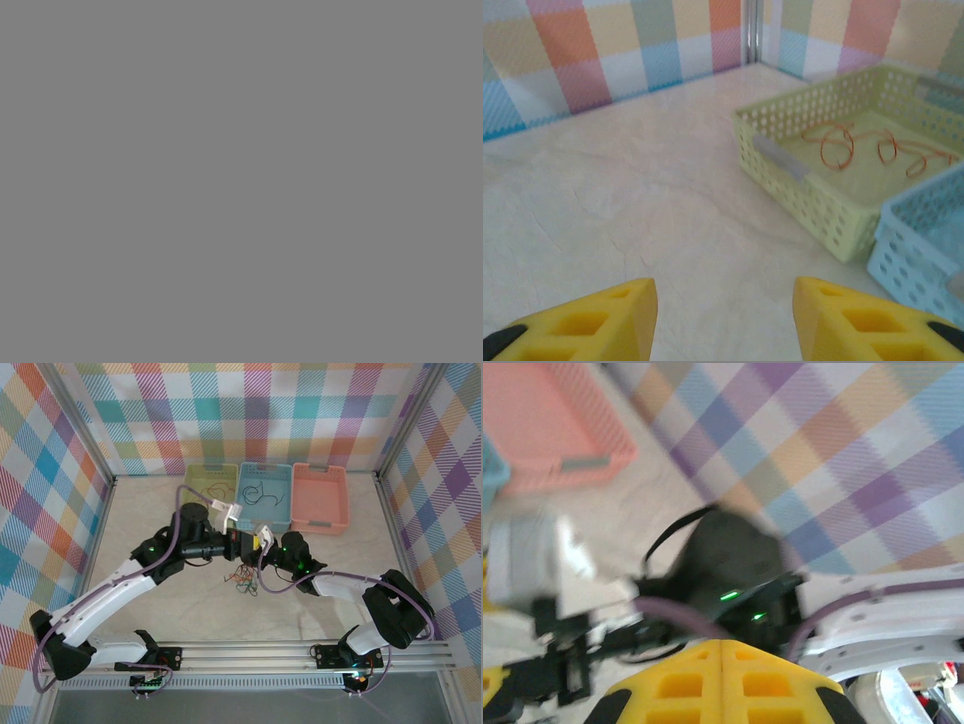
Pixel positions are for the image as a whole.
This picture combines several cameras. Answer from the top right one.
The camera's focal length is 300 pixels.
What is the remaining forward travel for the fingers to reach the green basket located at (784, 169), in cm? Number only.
19.5

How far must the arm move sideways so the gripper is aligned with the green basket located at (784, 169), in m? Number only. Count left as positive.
-0.060

